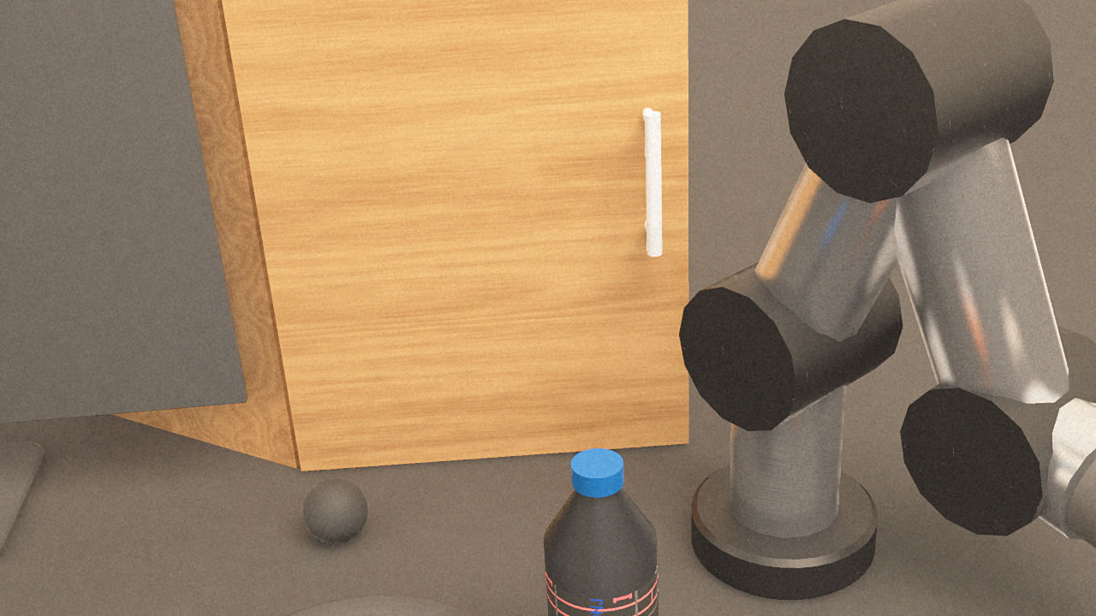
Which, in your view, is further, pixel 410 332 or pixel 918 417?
pixel 410 332

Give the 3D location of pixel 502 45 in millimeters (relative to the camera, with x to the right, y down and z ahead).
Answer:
(-32, -181, 909)

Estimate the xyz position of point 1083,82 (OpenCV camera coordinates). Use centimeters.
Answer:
(73.1, -30.8, 179.9)

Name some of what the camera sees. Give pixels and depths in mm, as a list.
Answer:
- bottle [600,546]: 747 mm

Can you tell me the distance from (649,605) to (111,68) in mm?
499

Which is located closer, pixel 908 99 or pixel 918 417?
pixel 908 99

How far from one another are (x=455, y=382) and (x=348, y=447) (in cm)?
10.5

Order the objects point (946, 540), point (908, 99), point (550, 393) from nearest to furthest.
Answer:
point (908, 99) < point (946, 540) < point (550, 393)

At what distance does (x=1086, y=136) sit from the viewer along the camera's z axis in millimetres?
1624

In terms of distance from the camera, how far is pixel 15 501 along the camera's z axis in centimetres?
103.5

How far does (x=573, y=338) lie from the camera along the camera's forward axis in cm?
102.0

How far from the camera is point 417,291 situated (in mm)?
994

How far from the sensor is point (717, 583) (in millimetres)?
921

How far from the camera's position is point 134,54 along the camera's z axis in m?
0.882

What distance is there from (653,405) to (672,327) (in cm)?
7.1

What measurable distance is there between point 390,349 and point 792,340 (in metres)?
0.343

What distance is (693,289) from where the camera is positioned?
1316 millimetres

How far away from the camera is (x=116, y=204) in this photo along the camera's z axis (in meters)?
0.930
